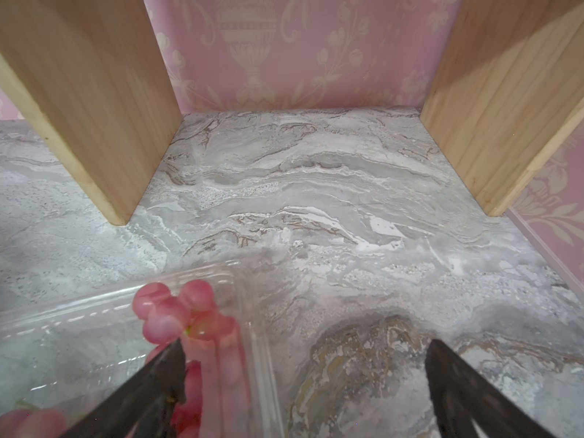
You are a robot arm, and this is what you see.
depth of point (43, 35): 7 inches
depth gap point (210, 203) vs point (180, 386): 7 inches
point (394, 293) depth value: 8 inches
